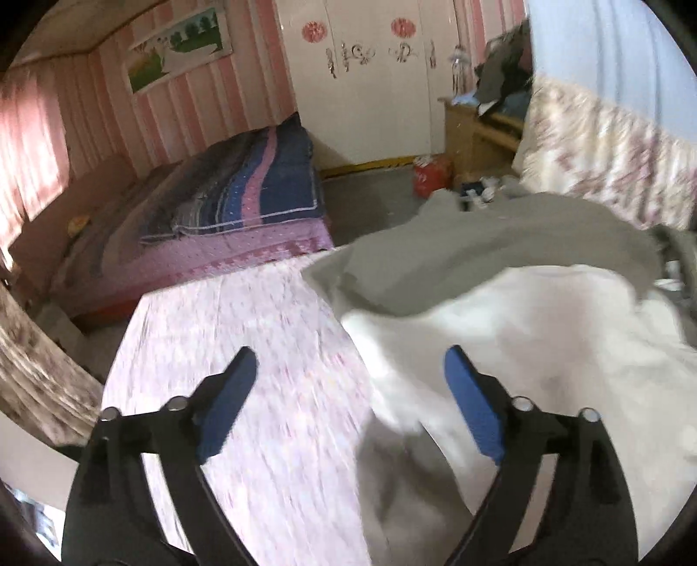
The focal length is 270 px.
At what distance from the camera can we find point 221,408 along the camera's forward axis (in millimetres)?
75

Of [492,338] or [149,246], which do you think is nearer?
[492,338]

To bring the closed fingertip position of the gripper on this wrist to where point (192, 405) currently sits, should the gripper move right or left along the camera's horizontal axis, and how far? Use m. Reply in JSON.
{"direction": "left", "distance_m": 0.049}

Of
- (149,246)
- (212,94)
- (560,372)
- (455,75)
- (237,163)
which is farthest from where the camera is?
(212,94)

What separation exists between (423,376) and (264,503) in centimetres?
16.7

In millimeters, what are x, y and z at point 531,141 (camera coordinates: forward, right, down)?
(386, 356, -269)

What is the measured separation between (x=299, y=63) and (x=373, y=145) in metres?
1.031

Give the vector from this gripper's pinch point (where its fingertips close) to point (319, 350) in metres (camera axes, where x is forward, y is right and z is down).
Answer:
(0.127, -0.028, 0.036)

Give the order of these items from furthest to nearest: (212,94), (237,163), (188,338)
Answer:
(212,94), (237,163), (188,338)

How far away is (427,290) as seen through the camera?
256mm

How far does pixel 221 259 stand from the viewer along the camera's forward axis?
3.843 feet

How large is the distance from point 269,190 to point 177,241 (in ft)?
1.625

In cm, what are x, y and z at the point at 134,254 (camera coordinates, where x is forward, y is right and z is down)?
(104.5, -108.9, -12.5)

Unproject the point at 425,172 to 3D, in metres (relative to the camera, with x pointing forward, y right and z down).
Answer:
(1.790, 0.552, -0.771)

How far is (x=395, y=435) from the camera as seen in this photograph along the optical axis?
177mm

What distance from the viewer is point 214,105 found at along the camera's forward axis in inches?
84.56

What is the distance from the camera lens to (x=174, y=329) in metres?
0.302

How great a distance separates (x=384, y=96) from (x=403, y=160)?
66.7 cm

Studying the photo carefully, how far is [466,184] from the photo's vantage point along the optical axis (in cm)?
144.7

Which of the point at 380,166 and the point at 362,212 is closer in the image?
the point at 362,212

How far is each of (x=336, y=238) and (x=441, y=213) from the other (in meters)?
1.345

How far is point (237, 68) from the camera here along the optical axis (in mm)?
1938

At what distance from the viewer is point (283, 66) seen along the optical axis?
2.043m

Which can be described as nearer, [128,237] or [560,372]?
[560,372]

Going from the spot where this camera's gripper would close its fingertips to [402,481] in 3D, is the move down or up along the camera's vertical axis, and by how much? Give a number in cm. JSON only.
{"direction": "down", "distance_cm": 10.8}

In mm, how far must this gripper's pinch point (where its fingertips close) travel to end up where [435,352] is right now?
105

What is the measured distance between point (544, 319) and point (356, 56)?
2.423 m
